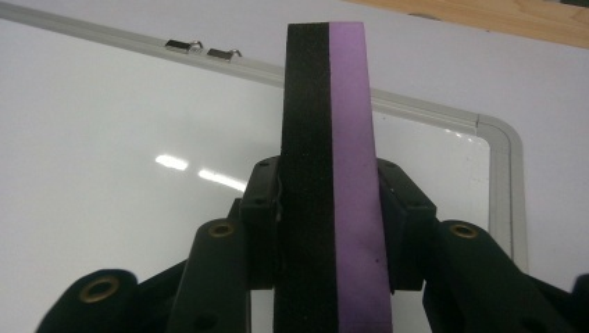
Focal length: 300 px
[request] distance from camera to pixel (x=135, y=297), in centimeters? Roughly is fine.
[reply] It's 6 centimeters away.
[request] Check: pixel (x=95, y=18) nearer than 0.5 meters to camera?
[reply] yes
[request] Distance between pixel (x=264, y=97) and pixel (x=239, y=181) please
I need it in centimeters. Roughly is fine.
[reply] Roughly 6 centimeters.
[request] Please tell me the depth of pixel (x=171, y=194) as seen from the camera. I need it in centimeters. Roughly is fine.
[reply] The depth is 16 centimeters.
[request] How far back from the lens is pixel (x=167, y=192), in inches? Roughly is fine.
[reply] 7 inches from the camera.
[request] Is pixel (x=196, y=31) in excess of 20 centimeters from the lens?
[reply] yes
